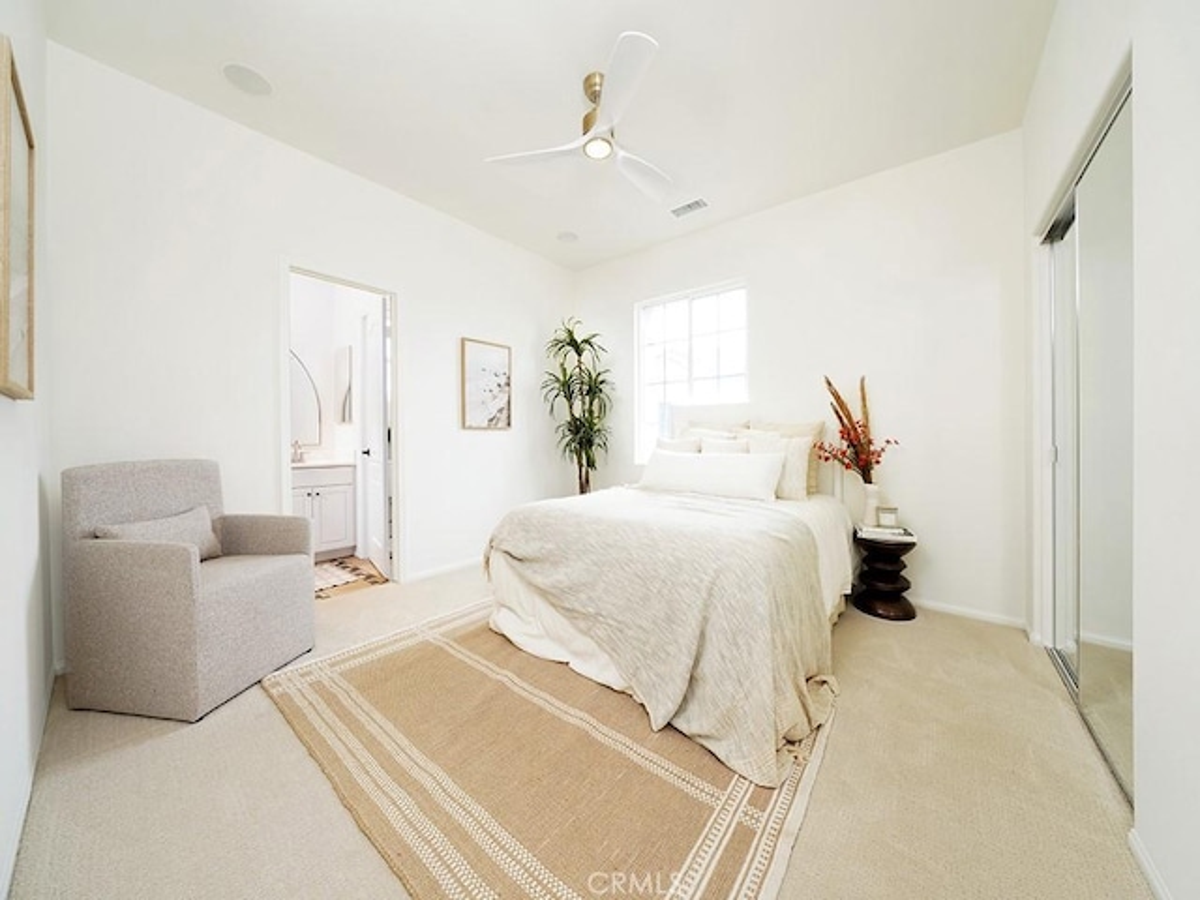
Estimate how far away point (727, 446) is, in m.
3.021
